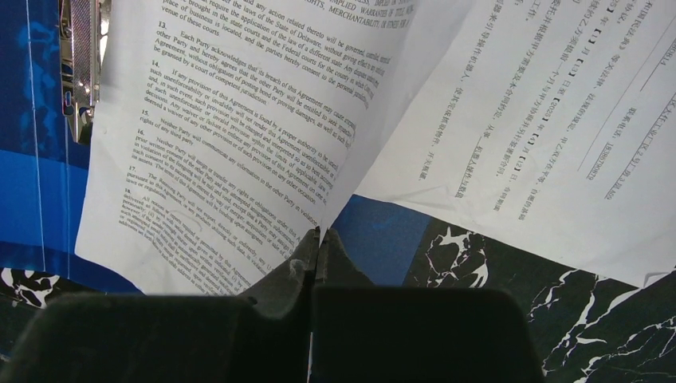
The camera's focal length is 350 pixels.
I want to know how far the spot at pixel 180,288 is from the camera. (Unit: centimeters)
24 centimeters
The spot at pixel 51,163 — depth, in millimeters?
222 millimeters
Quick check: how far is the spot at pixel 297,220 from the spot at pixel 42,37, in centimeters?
18 centimeters
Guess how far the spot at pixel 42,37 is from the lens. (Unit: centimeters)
19 centimeters
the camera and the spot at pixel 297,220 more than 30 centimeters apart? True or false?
false
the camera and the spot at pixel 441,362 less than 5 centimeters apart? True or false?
true
